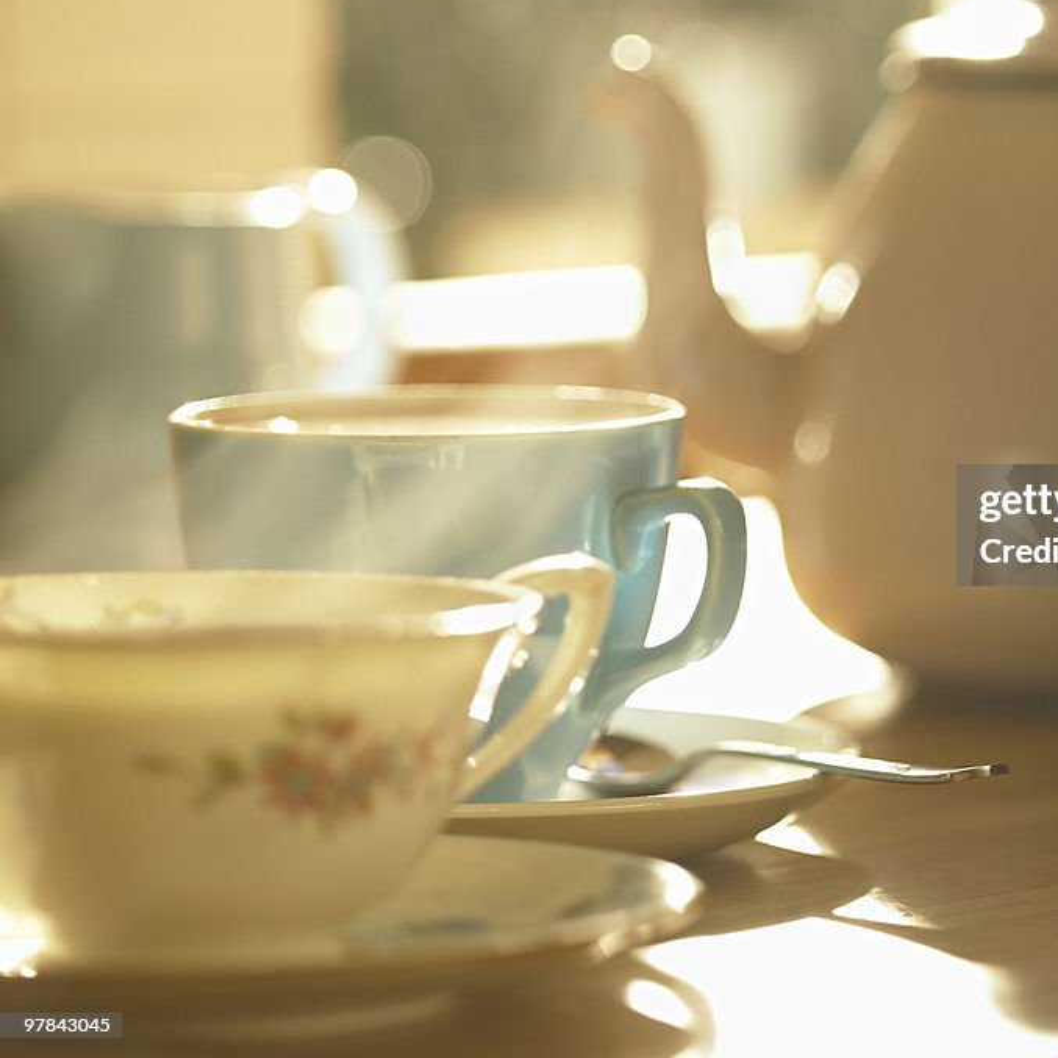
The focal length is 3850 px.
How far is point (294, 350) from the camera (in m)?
0.99
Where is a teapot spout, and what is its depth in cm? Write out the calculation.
Location: (688, 289)
Edge pixels: (618, 63), (755, 466)
Size in the image = sqrt((755 - 618)**2 + (466 - 63)**2) = 426 px
Real size ~ 9.9 cm
Distance from the camera = focal length * real size / size in the image = 3850 * 9.9 / 426 = 89.5 cm
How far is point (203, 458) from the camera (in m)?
0.74
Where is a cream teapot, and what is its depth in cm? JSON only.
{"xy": [1055, 289], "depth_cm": 86.0}
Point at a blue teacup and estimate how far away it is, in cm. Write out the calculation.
Location: (468, 511)
Edge pixels: (175, 435), (741, 583)
Size in the image = sqrt((741 - 175)**2 + (583 - 435)**2) = 585 px
Real size ~ 11.1 cm
Distance from the camera = focal length * real size / size in the image = 3850 * 11.1 / 585 = 73.1 cm
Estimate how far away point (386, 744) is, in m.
0.61
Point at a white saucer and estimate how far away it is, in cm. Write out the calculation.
Location: (680, 807)
Edge pixels: (453, 830), (850, 743)
Size in the image = sqrt((850 - 453)**2 + (830 - 743)**2) = 406 px
Real size ~ 7.5 cm
Distance from the camera = focal length * real size / size in the image = 3850 * 7.5 / 406 = 71.1 cm
